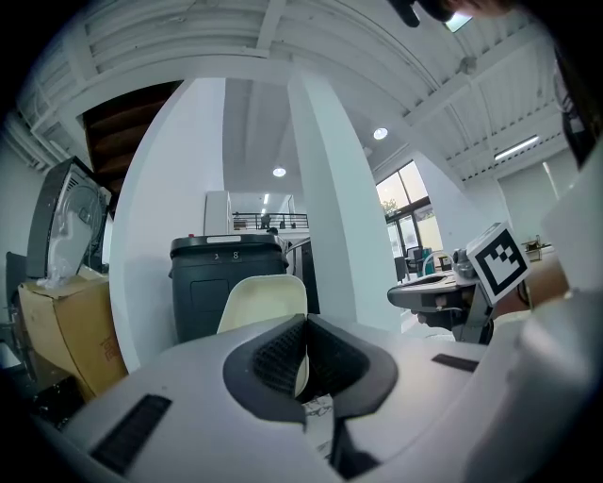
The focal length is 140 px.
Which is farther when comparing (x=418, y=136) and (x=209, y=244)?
(x=418, y=136)

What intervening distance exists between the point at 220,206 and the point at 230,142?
11.348 feet

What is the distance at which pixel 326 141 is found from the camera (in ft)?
1.492

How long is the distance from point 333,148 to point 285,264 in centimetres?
58.9

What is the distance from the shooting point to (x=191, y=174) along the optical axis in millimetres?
998

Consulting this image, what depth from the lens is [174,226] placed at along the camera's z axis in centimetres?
75.2

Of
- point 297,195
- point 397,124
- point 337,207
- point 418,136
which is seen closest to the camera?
point 337,207

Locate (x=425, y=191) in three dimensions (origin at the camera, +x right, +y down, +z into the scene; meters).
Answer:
(4.276, -1.785, 3.930)

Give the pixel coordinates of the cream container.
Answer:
[262, 300]

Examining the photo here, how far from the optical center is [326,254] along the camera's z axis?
50.0cm

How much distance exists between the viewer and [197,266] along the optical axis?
0.495 m

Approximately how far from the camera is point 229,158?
13.048 feet

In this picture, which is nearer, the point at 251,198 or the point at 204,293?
the point at 204,293

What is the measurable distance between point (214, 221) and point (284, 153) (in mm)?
4052

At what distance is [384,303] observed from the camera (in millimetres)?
401

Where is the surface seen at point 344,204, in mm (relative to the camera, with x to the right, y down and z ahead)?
(125, -118, 417)

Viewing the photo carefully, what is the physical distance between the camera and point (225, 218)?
1.526 meters

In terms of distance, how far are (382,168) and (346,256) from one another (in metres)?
6.374
